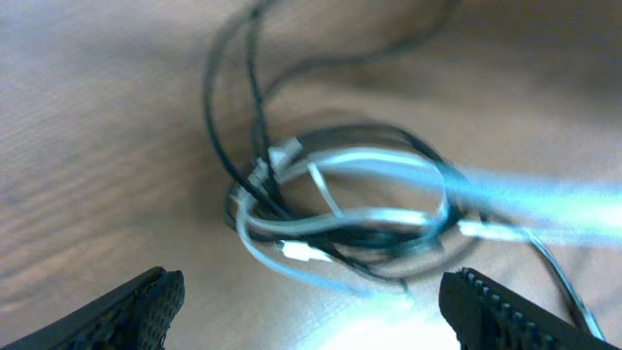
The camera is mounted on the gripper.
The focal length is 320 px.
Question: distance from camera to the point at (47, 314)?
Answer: 0.214 meters

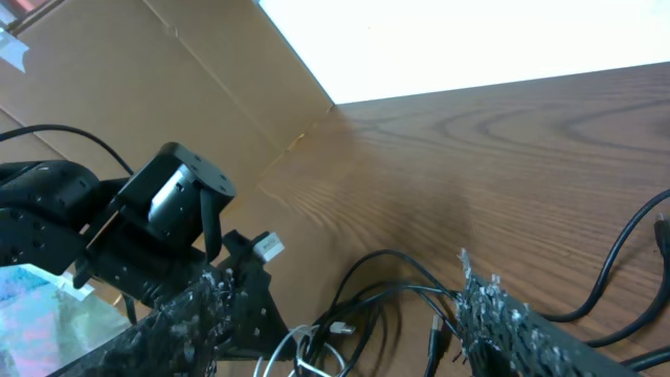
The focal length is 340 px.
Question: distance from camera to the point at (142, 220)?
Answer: 0.255 meters

